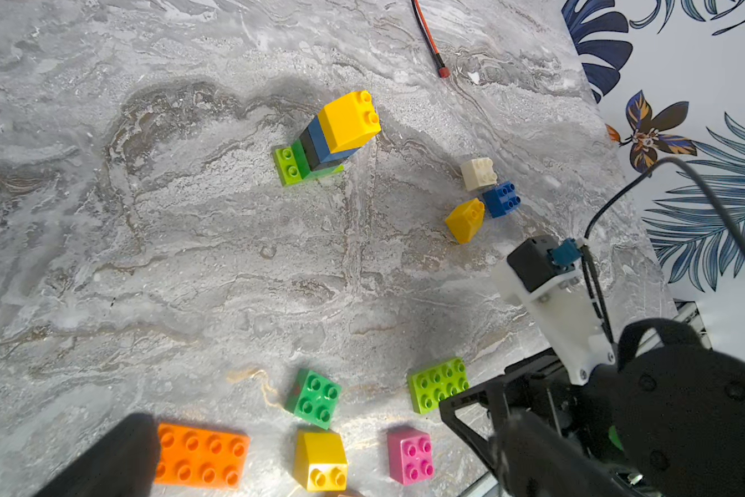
Prompt: Is the lego at <202, 456> to the right of the yellow brick at <349, 119> or to the left of it, in the image?
Response: left

Prompt: Does the yellow brick at <349, 119> have a width larger than 2.8 cm? Reply YES or NO.
Response: YES

Prompt: Reply with right or left: which side of the lime-green brick at <438, 383> is the lego at <202, 456> on in the image?
Response: left

